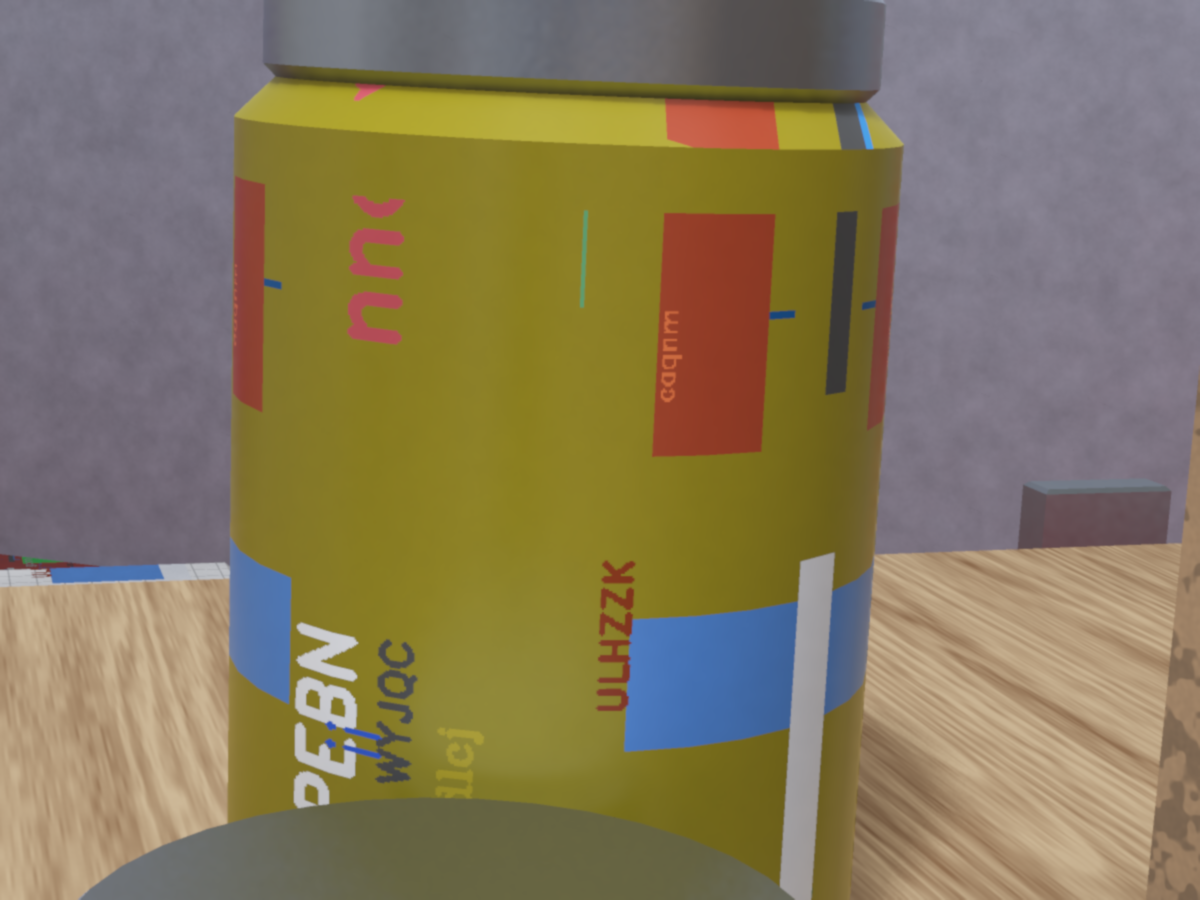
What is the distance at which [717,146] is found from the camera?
23.6 cm

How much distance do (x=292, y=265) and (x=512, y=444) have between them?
0.04m

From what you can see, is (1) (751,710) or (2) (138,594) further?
(2) (138,594)

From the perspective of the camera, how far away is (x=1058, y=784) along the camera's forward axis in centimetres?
36.0

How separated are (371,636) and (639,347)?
4.9 cm

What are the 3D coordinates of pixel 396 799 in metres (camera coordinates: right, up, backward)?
(-0.024, -0.041, -0.242)

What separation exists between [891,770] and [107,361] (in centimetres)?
348.2

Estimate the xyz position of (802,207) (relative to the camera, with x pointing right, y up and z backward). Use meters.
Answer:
(0.024, 0.029, -0.244)

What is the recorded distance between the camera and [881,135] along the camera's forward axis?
0.26 meters

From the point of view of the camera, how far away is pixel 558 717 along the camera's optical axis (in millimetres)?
246

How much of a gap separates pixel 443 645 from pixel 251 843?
0.03 m

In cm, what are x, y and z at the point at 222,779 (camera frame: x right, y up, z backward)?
(-6.3, -5.5, -34.4)

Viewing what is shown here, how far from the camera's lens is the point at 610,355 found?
238mm

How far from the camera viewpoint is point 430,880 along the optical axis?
21.9 cm

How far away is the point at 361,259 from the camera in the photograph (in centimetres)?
24.2

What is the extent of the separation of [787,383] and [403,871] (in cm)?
7.4

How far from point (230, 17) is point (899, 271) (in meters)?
1.23

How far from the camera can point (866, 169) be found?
0.829ft

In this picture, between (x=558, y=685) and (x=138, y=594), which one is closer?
(x=558, y=685)

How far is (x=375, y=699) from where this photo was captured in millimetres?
250
